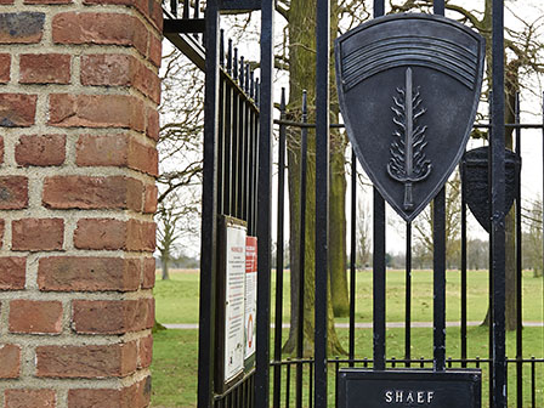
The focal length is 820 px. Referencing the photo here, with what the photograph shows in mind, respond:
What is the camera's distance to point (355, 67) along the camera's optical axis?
8.16 feet

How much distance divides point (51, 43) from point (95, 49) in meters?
0.12

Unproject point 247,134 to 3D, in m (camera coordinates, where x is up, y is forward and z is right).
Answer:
(0.31, 3.73, -0.10)

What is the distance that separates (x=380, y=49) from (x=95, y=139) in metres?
0.86

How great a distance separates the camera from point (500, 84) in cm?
239

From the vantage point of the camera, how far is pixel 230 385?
10.2 ft

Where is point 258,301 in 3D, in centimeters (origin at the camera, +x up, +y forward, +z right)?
(-33, 281, -4)

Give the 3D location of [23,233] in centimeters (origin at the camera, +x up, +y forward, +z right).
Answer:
(-8, 234, -65)

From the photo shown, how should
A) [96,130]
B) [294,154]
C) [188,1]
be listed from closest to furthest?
1. [96,130]
2. [188,1]
3. [294,154]

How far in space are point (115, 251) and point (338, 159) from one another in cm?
676

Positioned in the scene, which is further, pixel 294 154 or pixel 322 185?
pixel 294 154

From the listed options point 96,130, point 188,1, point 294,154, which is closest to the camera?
point 96,130

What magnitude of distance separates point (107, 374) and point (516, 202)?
7.81 ft

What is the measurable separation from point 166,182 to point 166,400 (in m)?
3.04

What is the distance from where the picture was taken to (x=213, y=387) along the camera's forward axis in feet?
9.07

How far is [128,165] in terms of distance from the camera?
2307 mm

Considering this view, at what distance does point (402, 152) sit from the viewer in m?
2.42

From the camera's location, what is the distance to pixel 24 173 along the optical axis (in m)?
2.35

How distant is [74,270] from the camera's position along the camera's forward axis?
2.30 metres

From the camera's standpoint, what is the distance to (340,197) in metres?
11.3

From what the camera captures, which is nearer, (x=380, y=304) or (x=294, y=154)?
(x=380, y=304)

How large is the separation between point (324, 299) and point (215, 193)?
1.80 ft

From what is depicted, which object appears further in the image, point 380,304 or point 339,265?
point 339,265
